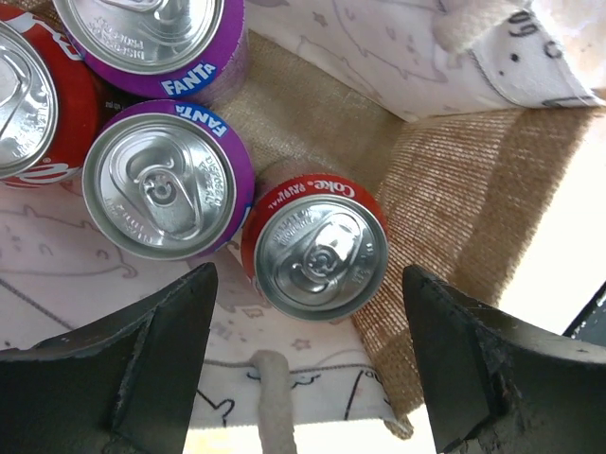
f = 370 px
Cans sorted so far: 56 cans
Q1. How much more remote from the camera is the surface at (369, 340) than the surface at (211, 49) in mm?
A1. 36

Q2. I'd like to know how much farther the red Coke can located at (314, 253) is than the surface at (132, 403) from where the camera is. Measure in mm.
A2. 65

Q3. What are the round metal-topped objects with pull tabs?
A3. They are soft drink cans.

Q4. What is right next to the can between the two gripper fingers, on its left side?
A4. A purple Fanta can is right next to it on the left.

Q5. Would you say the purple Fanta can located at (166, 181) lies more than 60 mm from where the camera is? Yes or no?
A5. yes

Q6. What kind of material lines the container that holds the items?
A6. It is lined with fabric, partly a pale printed cloth and partly a coarse brown weave.

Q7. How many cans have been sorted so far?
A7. So far, 56 cans have been sorted.

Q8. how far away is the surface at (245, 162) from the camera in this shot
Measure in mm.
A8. 146

